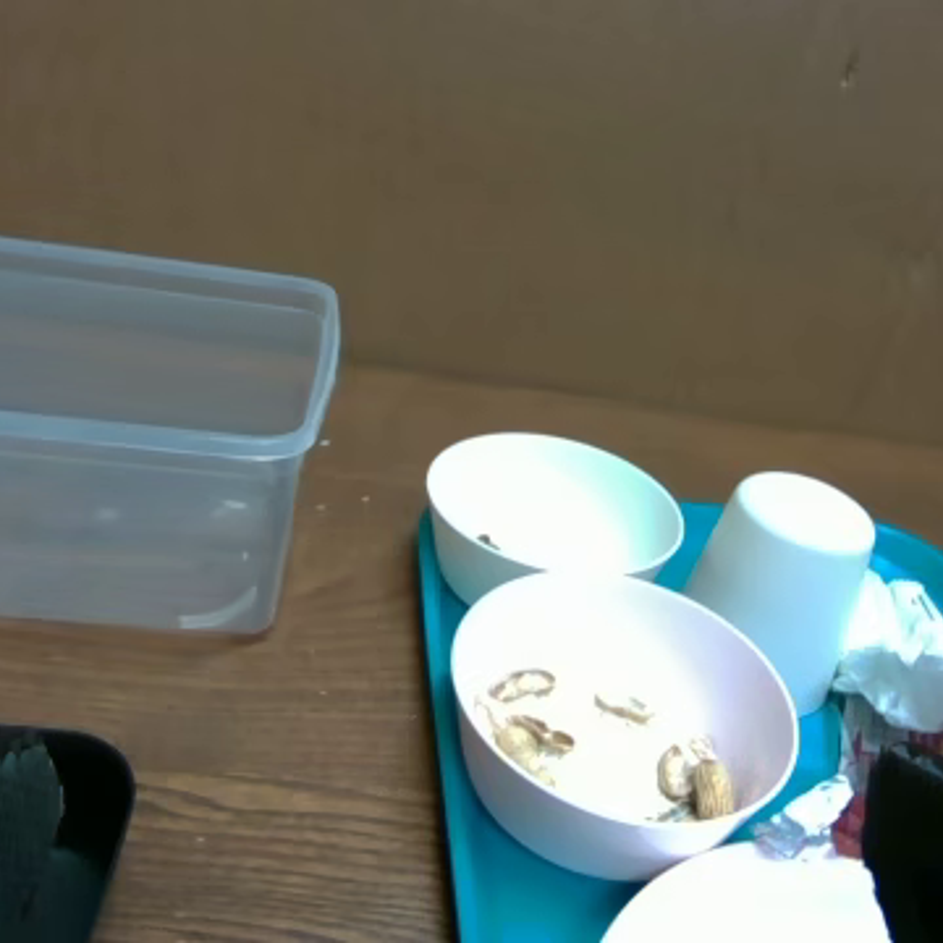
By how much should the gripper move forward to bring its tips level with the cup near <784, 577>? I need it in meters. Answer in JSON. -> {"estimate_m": 0.212}
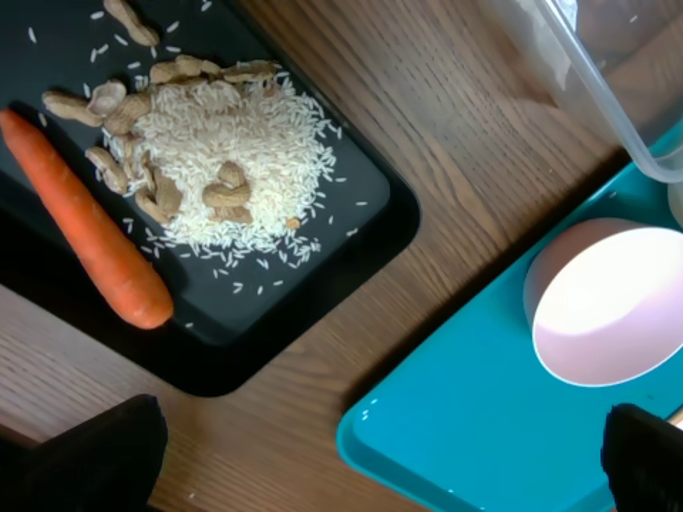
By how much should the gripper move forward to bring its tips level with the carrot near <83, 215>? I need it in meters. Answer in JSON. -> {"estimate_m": 0.158}
